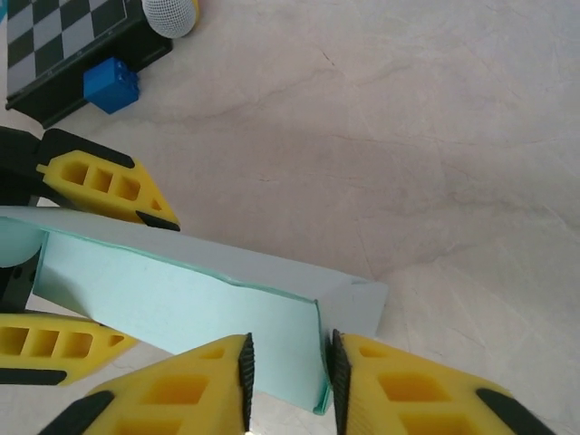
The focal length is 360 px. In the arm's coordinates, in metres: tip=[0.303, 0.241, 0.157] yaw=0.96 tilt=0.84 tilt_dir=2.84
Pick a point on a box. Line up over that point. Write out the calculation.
Box: at (182, 304)
Spot straight below the gripper: (316, 350)
Offset right in the image: about -0.049 m
Offset up in the image: about 0.016 m
Image right, in the arm's axes = (cos(yaw), sin(yaw)) = (cos(0.96), sin(0.96)) = (0.574, 0.819)
Image up, in the arm's axes = (-sin(yaw), cos(yaw)) = (-0.819, 0.574)
Move = offset right * image right + offset up * image up = -0.049 * (0.574, 0.819) + 0.016 * (-0.819, 0.574) = (-0.041, -0.031) m
New position = tip + move = (0.303, 0.241) + (-0.041, -0.031) = (0.262, 0.210) m
Length of the move = sqrt((-0.041)^2 + (-0.031)^2) = 0.051 m
Lined up before the move (within 0.02 m)? 0.051 >= 0.02, so no
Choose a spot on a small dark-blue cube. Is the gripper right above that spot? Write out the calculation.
Small dark-blue cube: at (111, 83)
Spot straight below the gripper: (316, 350)
Offset right in the image: about -0.212 m
Offset up in the image: about 0.233 m
Image right, in the arm's axes = (cos(yaw), sin(yaw)) = (cos(0.96), sin(0.96)) = (0.574, 0.819)
Image up, in the arm's axes = (-sin(yaw), cos(yaw)) = (-0.819, 0.574)
Move = offset right * image right + offset up * image up = -0.212 * (0.574, 0.819) + 0.233 * (-0.819, 0.574) = (-0.313, -0.040) m
New position = tip + move = (0.303, 0.241) + (-0.313, -0.040) = (-0.010, 0.201) m
Length of the move = sqrt((-0.313)^2 + (-0.040)^2) = 0.316 m
Lined up (within 0.02 m)? 0.316 >= 0.02, so no
